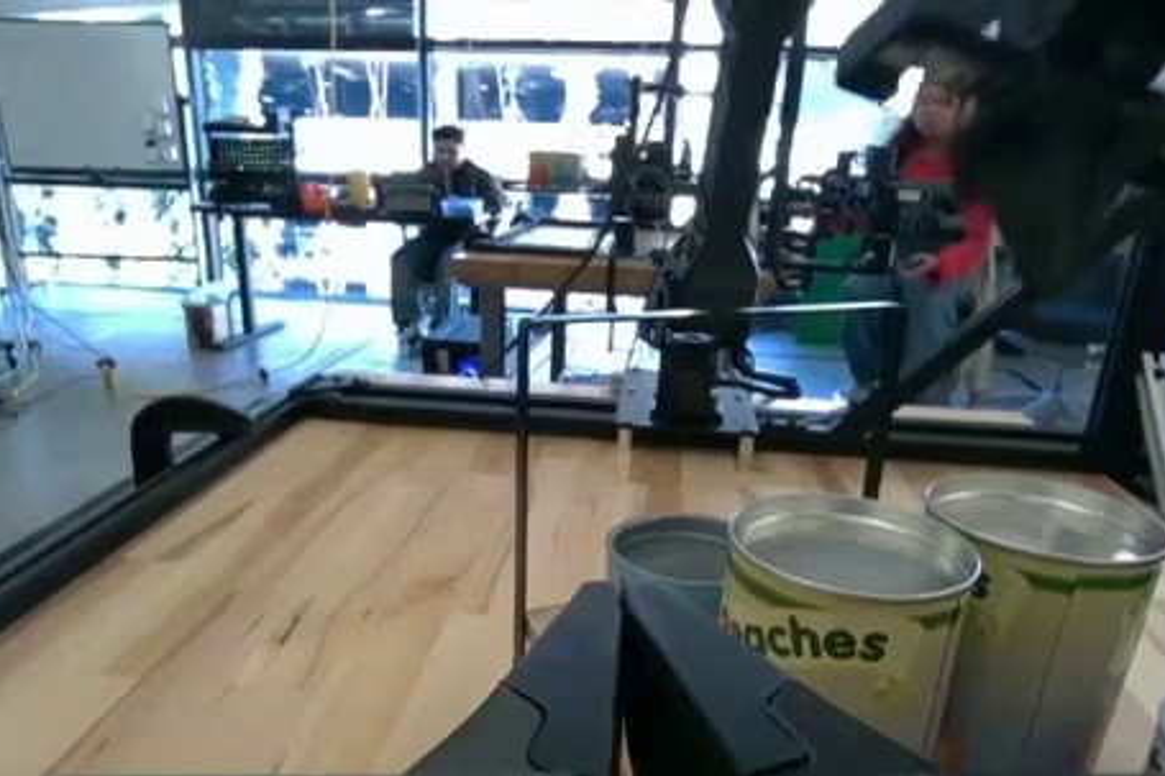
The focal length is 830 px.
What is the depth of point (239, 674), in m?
0.41
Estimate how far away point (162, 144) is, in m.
3.93
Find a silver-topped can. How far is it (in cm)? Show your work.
Pixel: (851, 577)
Opposite edges: (725, 583), (956, 643)
Size in the image = sqrt((956 - 725)^2 + (643 - 583)^2) = 239 px
Actual size ≈ 6.3 cm
Distance = focal length * actual size / size in the image = 830 * 6.3 / 239 = 21.9 cm
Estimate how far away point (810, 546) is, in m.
0.26
